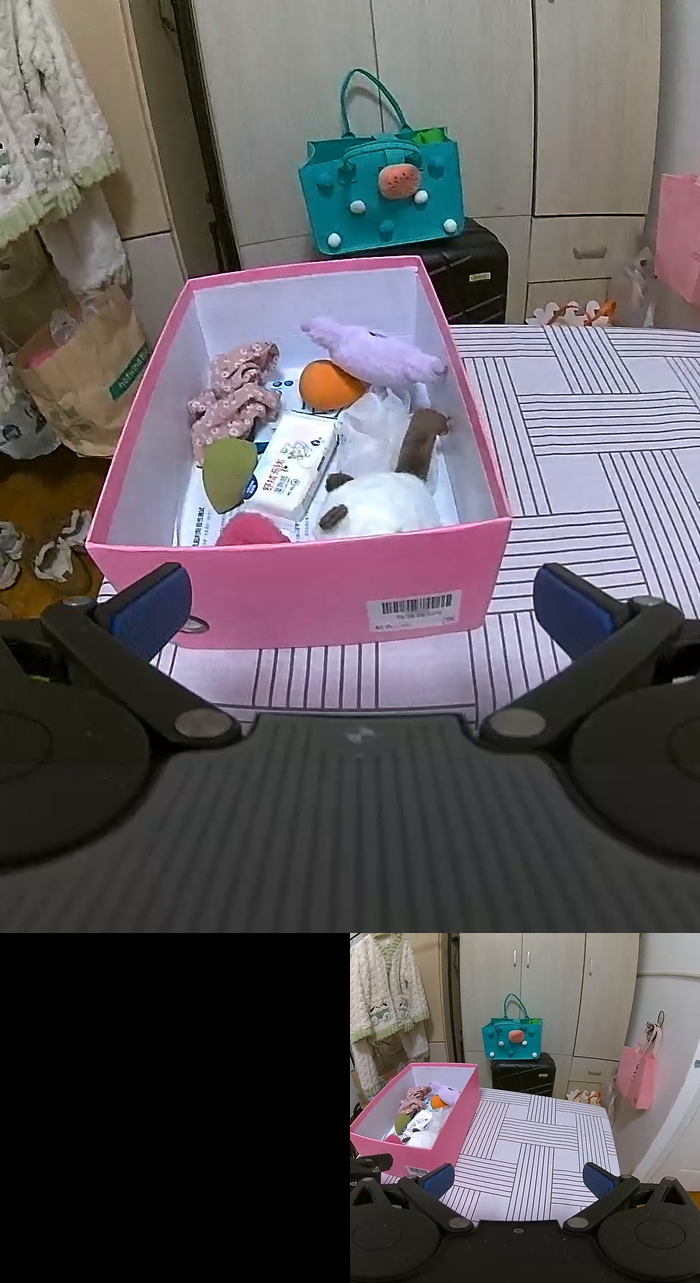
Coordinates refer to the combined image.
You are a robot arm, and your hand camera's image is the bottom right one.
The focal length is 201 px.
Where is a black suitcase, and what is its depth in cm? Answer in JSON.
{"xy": [524, 1076], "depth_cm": 104.1}
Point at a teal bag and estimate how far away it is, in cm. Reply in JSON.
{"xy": [511, 1039], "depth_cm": 91.7}
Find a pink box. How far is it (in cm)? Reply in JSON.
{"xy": [446, 1137], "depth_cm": 31.3}
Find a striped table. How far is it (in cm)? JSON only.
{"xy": [543, 1137], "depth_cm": 44.0}
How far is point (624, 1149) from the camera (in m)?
1.081
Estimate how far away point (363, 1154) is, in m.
0.297
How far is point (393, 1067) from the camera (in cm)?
132.0
